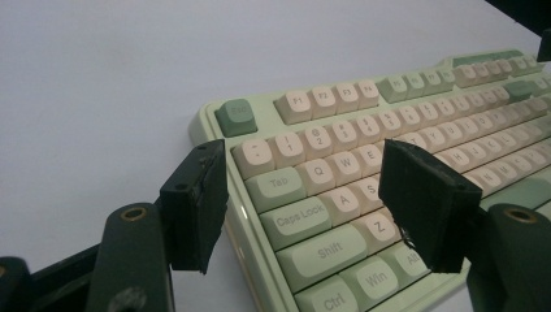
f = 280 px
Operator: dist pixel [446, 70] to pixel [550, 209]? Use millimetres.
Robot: 121 millimetres
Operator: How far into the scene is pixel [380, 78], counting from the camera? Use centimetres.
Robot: 20.9 centimetres
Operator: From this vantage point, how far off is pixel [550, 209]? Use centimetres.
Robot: 17.9 centimetres
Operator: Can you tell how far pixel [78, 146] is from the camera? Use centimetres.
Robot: 16.3 centimetres
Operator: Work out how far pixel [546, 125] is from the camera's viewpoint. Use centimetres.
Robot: 22.8 centimetres
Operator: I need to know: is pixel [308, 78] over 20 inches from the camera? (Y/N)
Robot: N
